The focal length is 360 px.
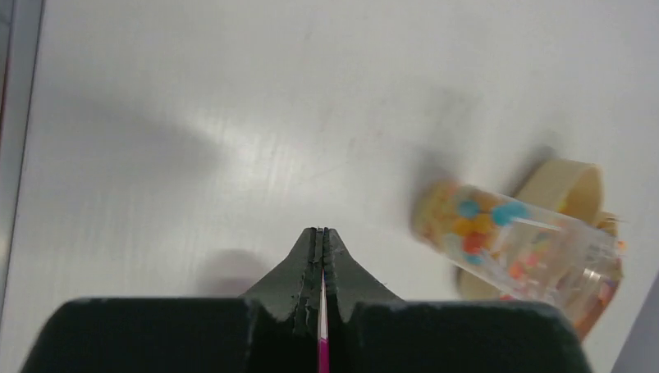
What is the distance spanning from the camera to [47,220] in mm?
167

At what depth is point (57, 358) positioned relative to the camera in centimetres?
3.0

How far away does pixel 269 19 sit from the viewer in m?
0.197

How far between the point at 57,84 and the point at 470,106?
0.285 meters

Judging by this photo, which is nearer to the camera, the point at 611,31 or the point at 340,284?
the point at 340,284

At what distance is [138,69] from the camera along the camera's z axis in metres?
0.170

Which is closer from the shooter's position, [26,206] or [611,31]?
[26,206]

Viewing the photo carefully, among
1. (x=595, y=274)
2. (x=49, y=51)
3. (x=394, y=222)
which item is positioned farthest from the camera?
(x=394, y=222)

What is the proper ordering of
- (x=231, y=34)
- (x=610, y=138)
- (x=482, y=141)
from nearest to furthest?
(x=231, y=34), (x=482, y=141), (x=610, y=138)

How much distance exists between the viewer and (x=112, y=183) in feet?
0.583

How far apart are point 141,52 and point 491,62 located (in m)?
0.268

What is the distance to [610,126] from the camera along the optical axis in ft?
1.530

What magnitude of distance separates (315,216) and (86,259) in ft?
0.445

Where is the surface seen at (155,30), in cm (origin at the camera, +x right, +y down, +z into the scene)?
(-8.3, -7.5, 17.0)

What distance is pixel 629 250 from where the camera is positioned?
25.39 inches

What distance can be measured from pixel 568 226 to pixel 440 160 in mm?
108

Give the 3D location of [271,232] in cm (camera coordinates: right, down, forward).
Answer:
(-3.8, 3.0, 23.4)

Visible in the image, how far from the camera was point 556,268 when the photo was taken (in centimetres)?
22.2

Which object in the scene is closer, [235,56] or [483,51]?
[235,56]

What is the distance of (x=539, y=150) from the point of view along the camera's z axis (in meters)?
0.385

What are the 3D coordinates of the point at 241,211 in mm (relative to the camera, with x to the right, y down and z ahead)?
(-54, 16, 219)

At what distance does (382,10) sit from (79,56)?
175mm

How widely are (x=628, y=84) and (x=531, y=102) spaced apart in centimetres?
21.7
